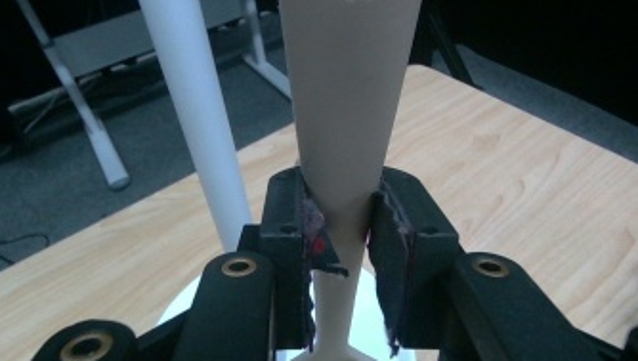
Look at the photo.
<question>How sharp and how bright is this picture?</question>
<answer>A bit soft, with a dim background</answer>
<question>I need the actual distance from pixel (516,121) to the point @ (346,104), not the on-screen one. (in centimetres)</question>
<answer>They're about 49.2 centimeters apart.</answer>
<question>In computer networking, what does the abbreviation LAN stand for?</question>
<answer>Local area network</answer>
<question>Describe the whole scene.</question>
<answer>A robot gripper with dark jaws is closed around an upright, pale beige tapering post above a light wood-grain tabletop. A white pole stands just to the left, and there is a round white shape on the table below. In the background are a dark grey carpet and the metal legs of other furniture.</answer>
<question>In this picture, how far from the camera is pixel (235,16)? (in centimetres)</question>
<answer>Roughly 162.9 centimeters from the viewpoint.</answer>
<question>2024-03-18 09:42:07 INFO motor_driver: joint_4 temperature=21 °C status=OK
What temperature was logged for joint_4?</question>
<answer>21 °C</answer>
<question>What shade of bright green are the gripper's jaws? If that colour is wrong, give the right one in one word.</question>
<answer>Black</answer>
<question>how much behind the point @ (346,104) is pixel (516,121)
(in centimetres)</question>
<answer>Approximately 43.0 centimeters.</answer>
